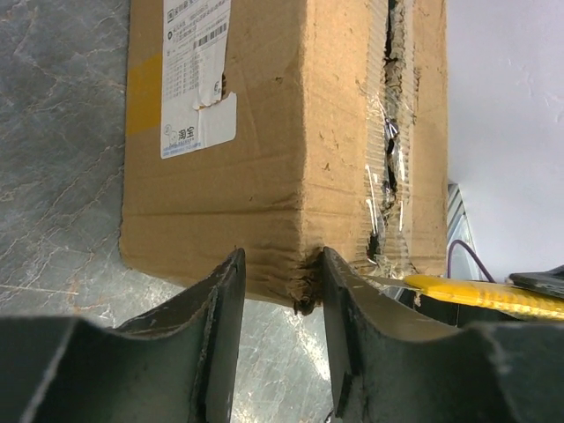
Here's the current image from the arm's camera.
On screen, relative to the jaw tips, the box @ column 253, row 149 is higher.
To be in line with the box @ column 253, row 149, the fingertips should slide 1.2 cm left.
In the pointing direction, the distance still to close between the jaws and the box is 3.5 cm.
